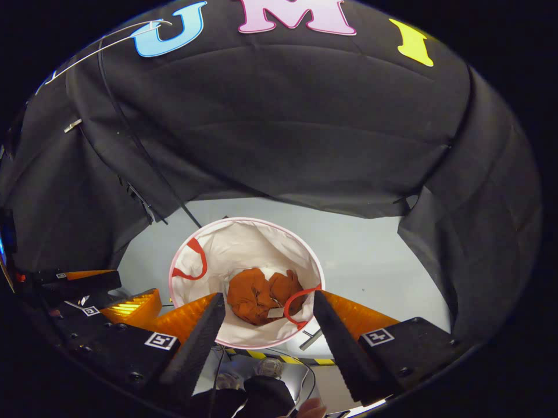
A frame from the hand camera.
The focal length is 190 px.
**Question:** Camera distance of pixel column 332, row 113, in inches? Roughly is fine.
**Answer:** Roughly 21 inches from the viewpoint.

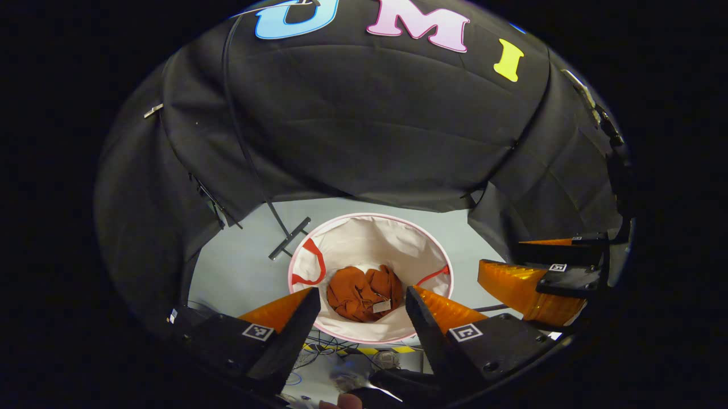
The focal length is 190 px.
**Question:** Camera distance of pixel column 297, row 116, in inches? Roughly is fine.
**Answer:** Roughly 21 inches from the viewpoint.

